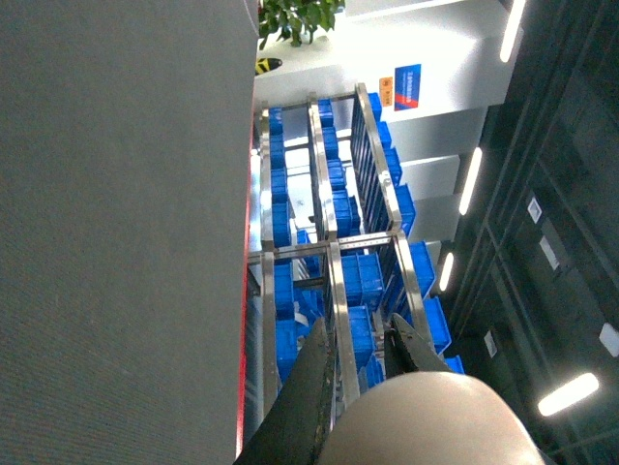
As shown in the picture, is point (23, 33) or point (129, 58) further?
point (129, 58)

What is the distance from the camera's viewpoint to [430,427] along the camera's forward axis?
0.070m

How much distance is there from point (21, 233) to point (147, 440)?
205 mm

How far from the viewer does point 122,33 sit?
380 mm

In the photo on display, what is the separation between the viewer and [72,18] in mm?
304

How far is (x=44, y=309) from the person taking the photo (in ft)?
0.780

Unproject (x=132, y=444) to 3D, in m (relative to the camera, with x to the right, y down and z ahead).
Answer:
(-0.147, 0.161, 0.309)

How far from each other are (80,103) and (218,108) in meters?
0.420

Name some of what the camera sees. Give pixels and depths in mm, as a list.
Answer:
- beige handle (435, 421): 71 mm

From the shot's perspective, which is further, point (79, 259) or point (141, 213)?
point (141, 213)

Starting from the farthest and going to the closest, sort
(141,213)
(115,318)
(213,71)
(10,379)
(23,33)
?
1. (213,71)
2. (141,213)
3. (115,318)
4. (23,33)
5. (10,379)

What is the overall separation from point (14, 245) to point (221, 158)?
47.8 centimetres

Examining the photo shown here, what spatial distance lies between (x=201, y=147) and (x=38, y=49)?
317mm

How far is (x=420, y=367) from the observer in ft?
0.293

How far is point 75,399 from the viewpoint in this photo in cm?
25.4

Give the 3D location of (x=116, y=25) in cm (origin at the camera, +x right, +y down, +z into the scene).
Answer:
(-19.3, -21.0, 37.1)

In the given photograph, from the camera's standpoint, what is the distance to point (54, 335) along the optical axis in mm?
243

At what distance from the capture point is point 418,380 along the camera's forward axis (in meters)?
0.080
